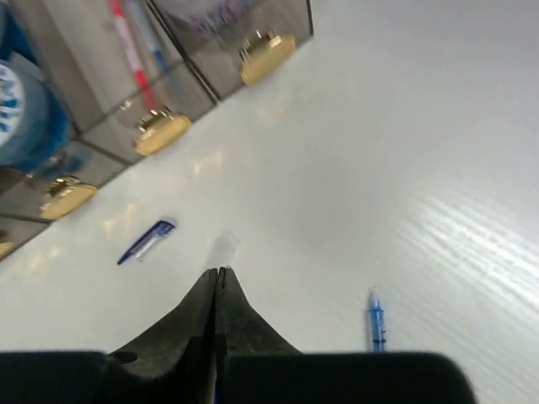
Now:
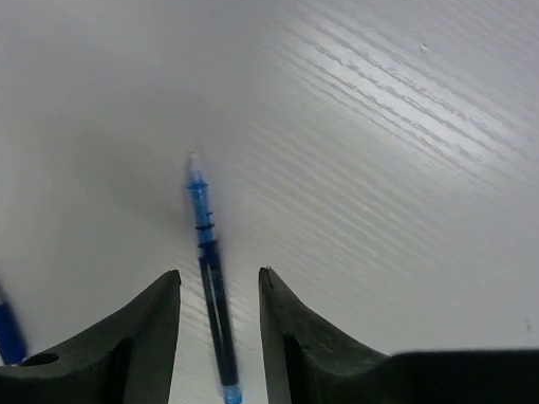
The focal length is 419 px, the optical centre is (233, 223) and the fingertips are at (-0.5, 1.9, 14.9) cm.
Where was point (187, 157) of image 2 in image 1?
[369, 290]
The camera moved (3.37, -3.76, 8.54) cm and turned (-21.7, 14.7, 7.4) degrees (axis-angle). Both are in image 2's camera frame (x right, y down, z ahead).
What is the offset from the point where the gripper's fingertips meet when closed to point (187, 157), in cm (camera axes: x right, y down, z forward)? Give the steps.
In image 1: (369, 290)
Lens distortion: small
Corrected for the turn = (369, 290) rotated by (21.7, -14.7, -7.4) degrees = (254, 119)
Parallax in x = 254 - 187 = 67 px
Pixels from centre = 254 - 233 = 21 px
Depth = (focal length × move right - pixels from centre × move ahead) / parallax = (419 × 3.37 - 21 × 8.54) / 67 = (1412.03 - 179.34) / 67 = 1232.69 / 67 = 18.4 cm
Right of the camera = (x - centre x) × depth / focal length = (187 - 233) × 18.4 / 419 = -2.0 cm
Down from the camera = (y - centre y) × depth / focal length = (157 - 223) × 18.4 / 419 = -2.9 cm
Offset = (right, down, depth) - fingertips = (-2.0, -2.9, 18.4) - (-0.5, 1.9, 14.9) = (-1.5, -4.8, 3.5) cm
Is that point where the fingertips would close? no
